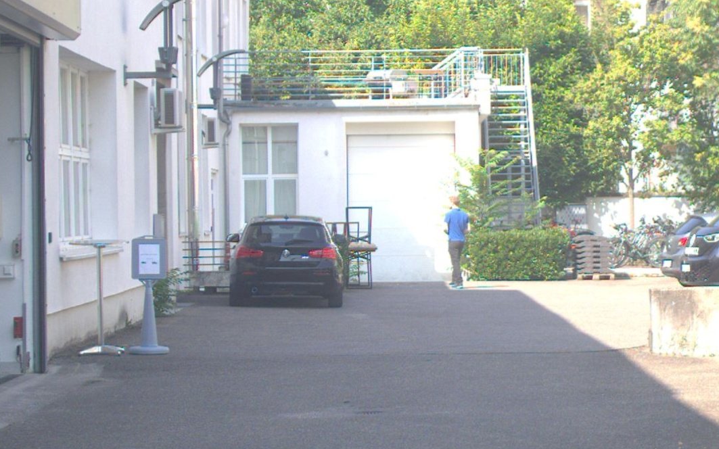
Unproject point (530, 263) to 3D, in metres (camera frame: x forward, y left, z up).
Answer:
(49.46, -3.66, -0.83)

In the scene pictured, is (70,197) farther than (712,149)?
No

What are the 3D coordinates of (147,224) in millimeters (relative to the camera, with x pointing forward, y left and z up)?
(29021, 2650, 6)

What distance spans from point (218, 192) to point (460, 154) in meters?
10.6

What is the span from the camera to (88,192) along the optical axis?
26.3 m

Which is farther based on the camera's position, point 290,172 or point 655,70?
point 655,70

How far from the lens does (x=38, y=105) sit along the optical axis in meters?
22.1

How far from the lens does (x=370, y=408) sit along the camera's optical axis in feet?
60.6

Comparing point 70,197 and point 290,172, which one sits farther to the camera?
point 290,172

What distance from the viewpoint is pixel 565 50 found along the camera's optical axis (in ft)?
207

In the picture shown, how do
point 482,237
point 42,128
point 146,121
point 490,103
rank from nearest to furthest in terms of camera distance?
point 42,128, point 146,121, point 482,237, point 490,103

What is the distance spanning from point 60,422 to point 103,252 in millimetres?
8101

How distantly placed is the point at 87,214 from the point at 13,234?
4.20 m

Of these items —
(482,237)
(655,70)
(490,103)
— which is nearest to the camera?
(482,237)

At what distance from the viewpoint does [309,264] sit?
35.6m

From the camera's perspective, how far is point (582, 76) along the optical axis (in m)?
62.7

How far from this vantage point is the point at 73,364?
2259cm

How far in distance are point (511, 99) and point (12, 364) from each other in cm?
3047

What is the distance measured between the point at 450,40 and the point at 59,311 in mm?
42769

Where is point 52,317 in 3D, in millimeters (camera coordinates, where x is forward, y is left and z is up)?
(22259, 2950, -885)

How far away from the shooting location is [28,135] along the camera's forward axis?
72.6 feet

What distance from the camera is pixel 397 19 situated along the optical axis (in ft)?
259

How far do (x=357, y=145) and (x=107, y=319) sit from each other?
85.7 ft
